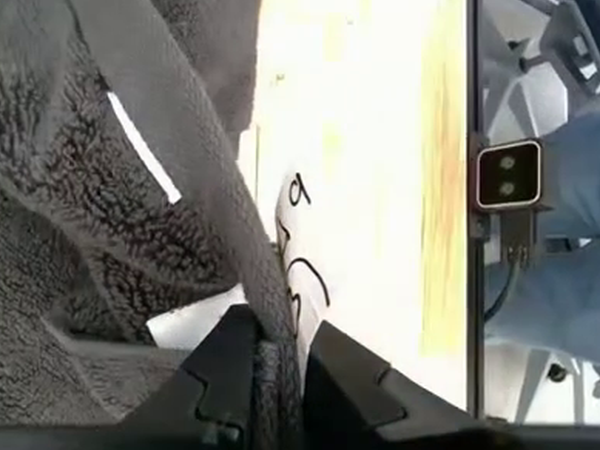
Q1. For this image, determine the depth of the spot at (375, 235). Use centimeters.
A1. Looks like 33.8 centimeters.

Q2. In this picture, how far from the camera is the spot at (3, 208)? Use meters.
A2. It's about 0.189 meters away.

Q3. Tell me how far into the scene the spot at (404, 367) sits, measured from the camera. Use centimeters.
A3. Approximately 34.2 centimeters.

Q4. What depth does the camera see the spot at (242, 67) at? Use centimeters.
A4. The depth is 28.1 centimeters.

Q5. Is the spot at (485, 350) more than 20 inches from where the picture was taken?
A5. nope

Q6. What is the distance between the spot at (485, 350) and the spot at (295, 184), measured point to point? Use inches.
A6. About 8.2 inches apart.

